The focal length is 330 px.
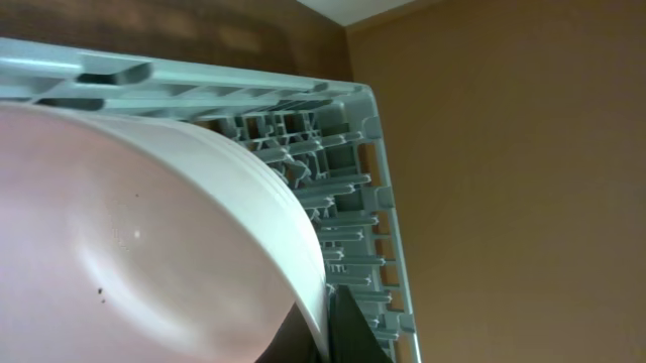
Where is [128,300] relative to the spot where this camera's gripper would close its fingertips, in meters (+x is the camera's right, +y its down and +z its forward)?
(-0.069, 0.009, 0.023)

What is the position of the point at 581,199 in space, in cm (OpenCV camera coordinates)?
(42.3, 3.0, 52.5)

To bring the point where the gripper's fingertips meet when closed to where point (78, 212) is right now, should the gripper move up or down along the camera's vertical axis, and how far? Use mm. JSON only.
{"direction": "up", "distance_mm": 25}

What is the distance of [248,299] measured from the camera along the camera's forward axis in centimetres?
11.6

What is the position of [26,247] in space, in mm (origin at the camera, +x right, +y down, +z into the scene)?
(-92, 21, 101)

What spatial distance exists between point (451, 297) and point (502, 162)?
275 millimetres

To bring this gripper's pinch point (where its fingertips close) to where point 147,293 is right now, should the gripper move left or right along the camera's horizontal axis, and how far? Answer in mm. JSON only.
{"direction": "left", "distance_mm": 63}

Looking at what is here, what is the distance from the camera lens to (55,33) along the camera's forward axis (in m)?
0.21

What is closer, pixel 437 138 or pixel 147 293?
pixel 147 293

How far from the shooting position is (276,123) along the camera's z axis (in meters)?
0.38

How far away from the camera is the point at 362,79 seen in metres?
0.66

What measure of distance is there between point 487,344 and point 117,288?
687 mm

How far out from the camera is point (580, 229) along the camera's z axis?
1.740 ft

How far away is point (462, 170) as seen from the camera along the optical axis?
1.959 ft

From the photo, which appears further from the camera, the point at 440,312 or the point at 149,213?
the point at 440,312

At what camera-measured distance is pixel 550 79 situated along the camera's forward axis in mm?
524

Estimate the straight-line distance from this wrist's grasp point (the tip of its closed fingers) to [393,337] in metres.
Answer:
0.43

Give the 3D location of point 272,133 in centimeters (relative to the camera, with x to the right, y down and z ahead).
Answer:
(-5.4, -5.3, 36.9)

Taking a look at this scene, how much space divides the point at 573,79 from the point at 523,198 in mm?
203

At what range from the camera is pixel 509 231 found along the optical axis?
57.6 centimetres

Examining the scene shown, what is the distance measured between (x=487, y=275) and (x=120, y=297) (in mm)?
629

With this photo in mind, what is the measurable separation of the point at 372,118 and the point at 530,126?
11.77 inches

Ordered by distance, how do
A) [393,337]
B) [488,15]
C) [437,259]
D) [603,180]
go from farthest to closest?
[437,259] > [488,15] > [603,180] > [393,337]

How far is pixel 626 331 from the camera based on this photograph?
1.712 ft

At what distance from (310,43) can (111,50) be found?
33.7 centimetres

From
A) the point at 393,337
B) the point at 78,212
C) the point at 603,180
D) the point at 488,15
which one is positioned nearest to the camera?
the point at 78,212
